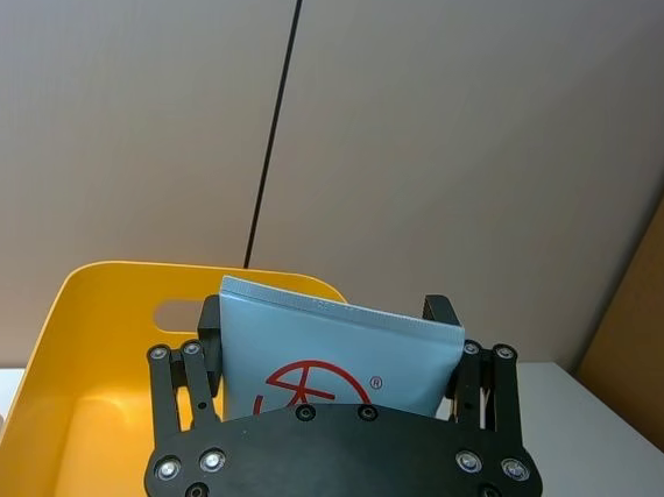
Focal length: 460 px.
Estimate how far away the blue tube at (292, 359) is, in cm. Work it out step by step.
Real size ≈ 8.0 cm
Endpoints: (202, 342), (445, 390)
Apparent size = √((445 - 202)² + (390 - 342)²) = 248 px
Depth = focal length × real size / apparent size = 460 × 8.0 / 248 = 14.8 cm
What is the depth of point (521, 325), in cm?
52.9
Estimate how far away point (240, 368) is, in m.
0.15
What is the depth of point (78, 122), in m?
0.32
